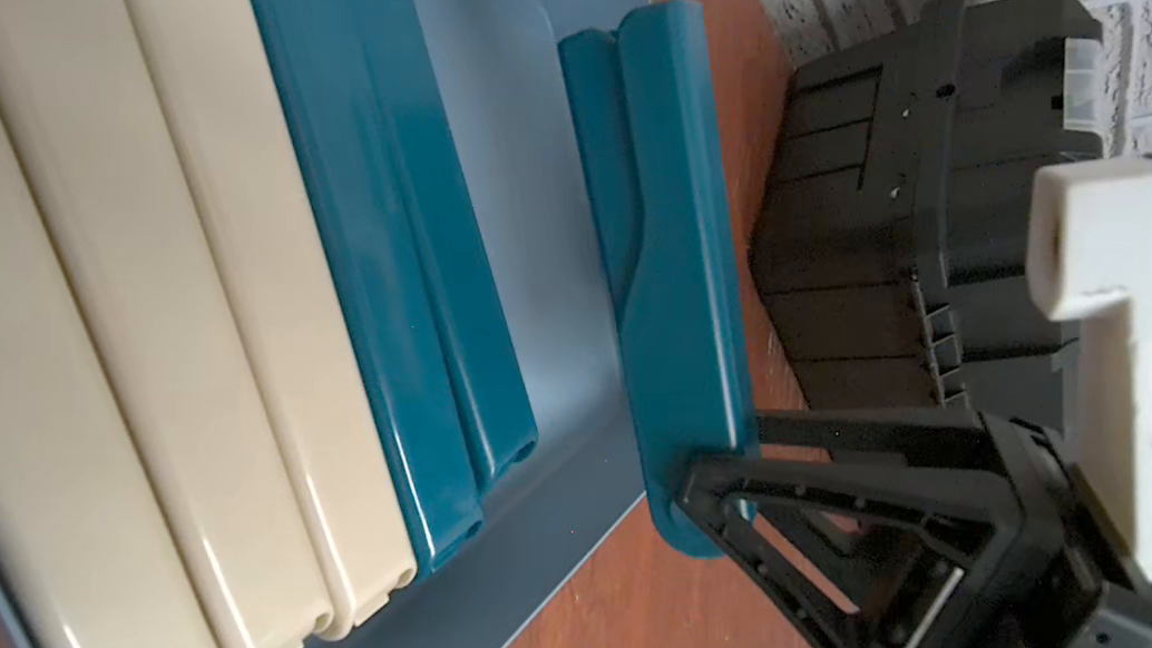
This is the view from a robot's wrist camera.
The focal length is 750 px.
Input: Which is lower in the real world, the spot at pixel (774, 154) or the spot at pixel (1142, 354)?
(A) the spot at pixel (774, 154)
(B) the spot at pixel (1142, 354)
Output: (A)
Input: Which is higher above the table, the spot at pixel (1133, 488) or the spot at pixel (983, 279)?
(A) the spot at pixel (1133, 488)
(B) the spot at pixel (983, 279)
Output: (A)
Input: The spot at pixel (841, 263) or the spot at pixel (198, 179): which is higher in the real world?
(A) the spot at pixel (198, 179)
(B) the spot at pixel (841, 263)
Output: (B)
